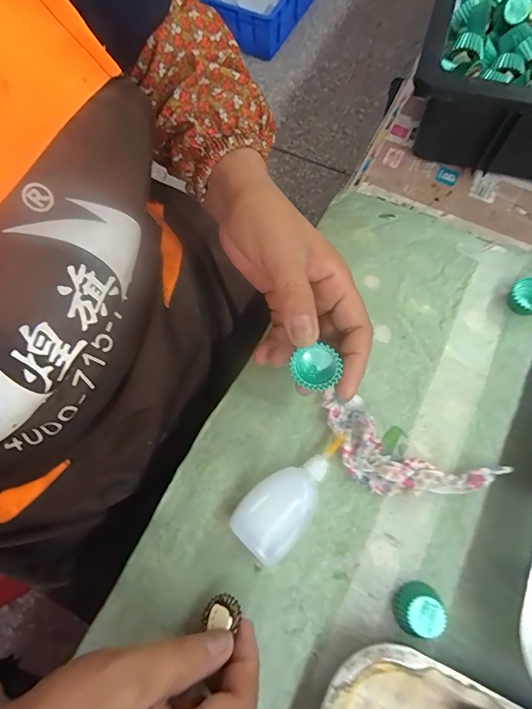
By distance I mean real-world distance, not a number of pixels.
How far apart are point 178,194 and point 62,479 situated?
308 mm

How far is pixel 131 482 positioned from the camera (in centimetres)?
34.8

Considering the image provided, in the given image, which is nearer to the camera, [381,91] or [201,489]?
[201,489]

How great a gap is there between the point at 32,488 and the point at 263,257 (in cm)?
27.5

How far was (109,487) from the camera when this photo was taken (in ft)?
1.131

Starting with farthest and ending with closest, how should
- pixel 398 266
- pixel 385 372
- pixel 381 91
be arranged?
pixel 381 91 > pixel 398 266 > pixel 385 372

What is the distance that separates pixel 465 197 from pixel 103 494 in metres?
0.432

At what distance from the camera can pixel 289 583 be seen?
0.275 metres

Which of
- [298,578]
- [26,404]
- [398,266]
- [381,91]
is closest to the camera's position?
[26,404]

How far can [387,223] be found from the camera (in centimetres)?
36.4

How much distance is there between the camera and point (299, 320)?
234mm

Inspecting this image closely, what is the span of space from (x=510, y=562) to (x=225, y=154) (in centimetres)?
35.0

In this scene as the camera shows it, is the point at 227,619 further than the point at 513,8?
No

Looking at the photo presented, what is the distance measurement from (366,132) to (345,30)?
0.622 m

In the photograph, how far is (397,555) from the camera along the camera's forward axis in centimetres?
27.9

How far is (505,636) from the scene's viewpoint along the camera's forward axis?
25.9 centimetres

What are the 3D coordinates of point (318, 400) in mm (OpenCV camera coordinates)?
(42, 37, 316)

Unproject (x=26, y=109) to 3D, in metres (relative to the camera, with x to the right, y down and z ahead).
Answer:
(-0.120, -0.123, 0.197)

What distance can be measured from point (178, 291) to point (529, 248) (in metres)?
0.324

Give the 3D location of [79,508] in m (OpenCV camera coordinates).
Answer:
(-0.161, 0.133, 0.338)

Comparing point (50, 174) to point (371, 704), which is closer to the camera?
point (50, 174)

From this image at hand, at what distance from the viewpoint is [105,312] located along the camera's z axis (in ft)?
0.832

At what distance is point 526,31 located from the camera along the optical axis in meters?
0.371
